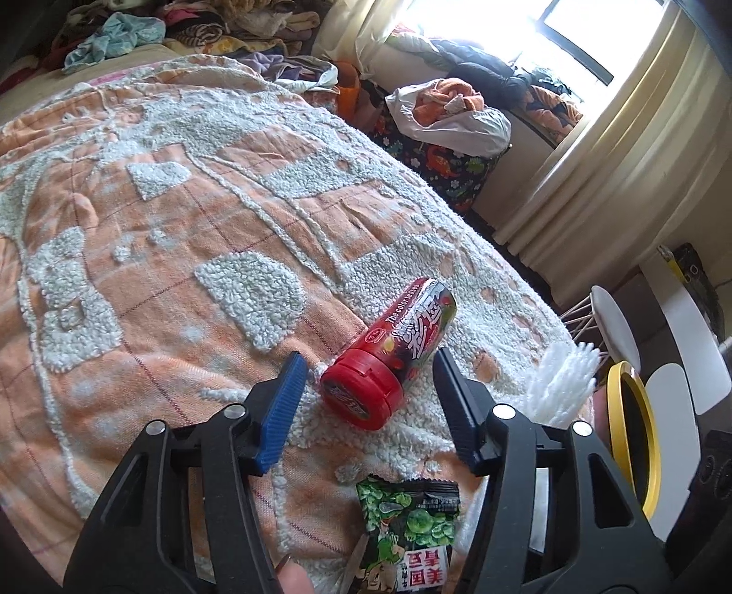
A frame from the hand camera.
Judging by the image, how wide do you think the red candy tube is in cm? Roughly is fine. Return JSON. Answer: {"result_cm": 3}
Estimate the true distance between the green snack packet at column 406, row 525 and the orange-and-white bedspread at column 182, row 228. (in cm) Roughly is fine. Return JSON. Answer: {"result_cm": 19}
